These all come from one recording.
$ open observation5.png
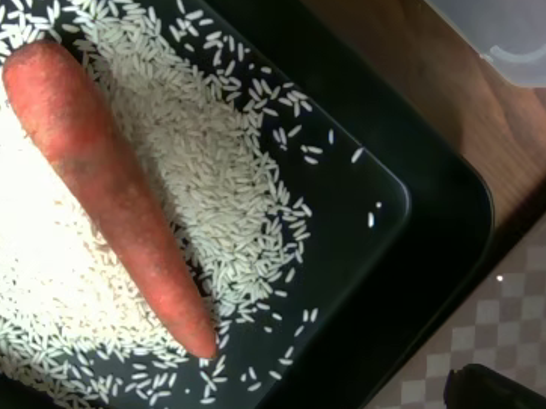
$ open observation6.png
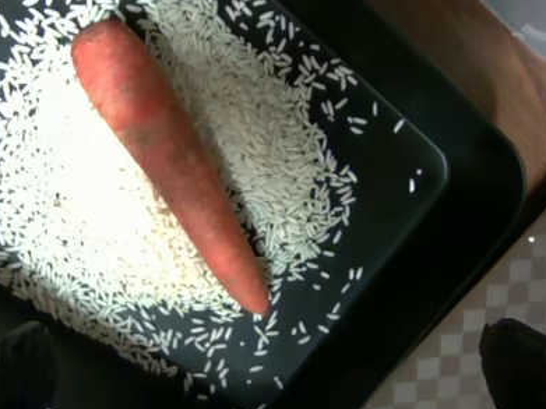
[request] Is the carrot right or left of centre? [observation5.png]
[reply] left
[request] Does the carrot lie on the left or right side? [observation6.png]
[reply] left
